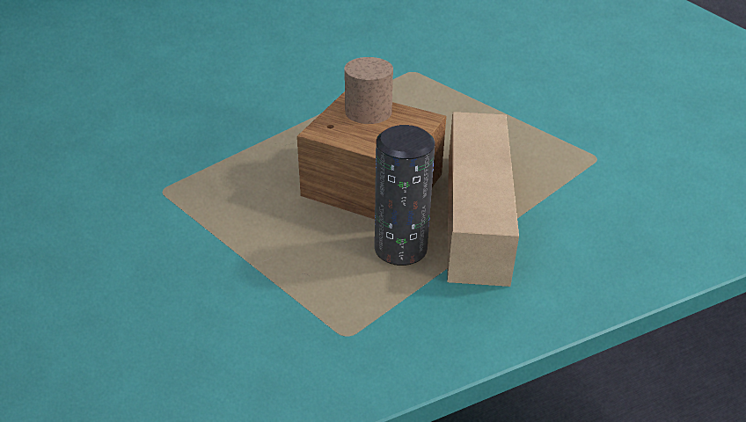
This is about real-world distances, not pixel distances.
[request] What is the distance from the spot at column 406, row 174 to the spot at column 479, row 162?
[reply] 5.1 inches.
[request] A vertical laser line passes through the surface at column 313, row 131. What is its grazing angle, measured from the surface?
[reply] 90 deg.
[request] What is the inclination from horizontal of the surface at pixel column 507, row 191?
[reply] 0 deg.
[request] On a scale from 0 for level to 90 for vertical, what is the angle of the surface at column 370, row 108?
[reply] 90 deg.
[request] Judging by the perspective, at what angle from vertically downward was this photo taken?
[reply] 52 deg.
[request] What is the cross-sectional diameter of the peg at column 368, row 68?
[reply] 2.0 inches.
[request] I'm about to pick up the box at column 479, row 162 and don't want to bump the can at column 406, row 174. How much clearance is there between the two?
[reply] 0.8 inches.
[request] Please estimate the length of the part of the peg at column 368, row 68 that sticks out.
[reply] 2.1 inches.
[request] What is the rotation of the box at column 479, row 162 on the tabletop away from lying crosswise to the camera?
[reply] 85 deg.
